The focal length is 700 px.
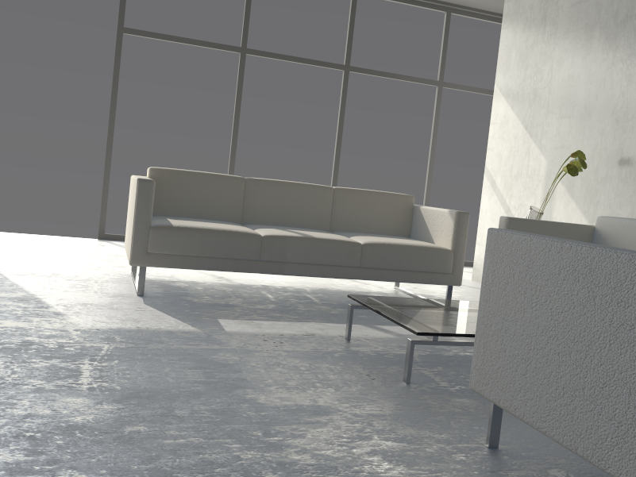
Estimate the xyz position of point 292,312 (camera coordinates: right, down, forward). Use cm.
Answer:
(-13, 37, 358)

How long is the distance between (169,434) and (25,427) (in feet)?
1.12

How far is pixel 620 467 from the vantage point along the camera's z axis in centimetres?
133

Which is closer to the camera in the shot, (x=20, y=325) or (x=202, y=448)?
(x=202, y=448)

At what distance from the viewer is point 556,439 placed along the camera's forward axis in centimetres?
152

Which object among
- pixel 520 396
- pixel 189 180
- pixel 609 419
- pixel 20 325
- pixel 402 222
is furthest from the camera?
pixel 402 222

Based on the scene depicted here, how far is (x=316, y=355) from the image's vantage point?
2742 millimetres

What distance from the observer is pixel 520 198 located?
525 centimetres

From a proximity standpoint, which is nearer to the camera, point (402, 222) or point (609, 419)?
point (609, 419)

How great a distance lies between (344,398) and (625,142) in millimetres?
2897

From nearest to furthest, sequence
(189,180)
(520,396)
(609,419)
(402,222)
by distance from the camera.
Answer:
(609,419), (520,396), (189,180), (402,222)

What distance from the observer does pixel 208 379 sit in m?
2.28

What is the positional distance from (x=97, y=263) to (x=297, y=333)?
78.4 inches

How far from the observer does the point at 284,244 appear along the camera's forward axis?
3766 millimetres

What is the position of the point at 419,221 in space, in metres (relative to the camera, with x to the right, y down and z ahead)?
(0.66, -0.11, 4.53)

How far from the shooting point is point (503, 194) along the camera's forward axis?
18.0ft

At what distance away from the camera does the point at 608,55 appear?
442cm

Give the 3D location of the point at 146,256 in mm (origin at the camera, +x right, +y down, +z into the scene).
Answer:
(-860, 91, 3581)

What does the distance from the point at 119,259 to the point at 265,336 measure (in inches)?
88.7

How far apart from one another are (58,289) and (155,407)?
181cm

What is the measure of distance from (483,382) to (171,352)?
1213mm

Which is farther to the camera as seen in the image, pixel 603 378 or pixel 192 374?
pixel 192 374

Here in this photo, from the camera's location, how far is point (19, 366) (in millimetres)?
2226
